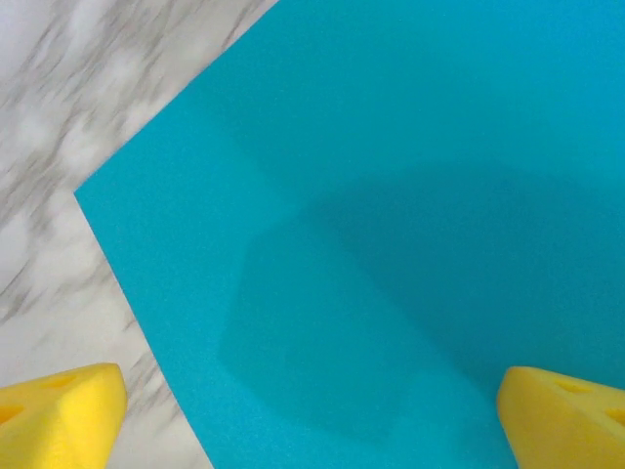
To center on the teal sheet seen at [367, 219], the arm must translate right.
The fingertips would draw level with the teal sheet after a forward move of 26 millimetres.
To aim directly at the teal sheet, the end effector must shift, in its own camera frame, up.
